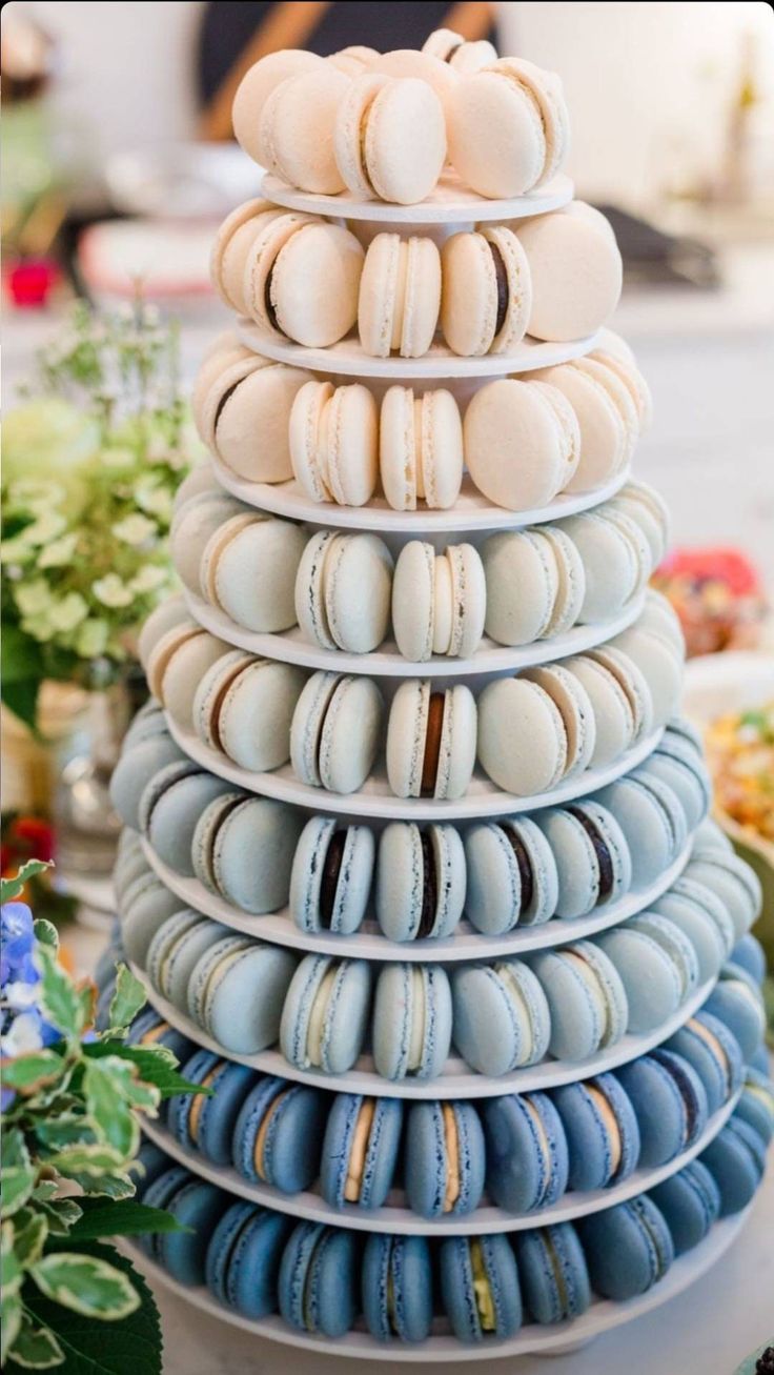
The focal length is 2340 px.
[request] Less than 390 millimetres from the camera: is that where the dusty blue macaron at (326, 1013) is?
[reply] no
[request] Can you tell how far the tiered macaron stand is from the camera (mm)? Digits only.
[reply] 865
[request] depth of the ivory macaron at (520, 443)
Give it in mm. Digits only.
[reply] 834
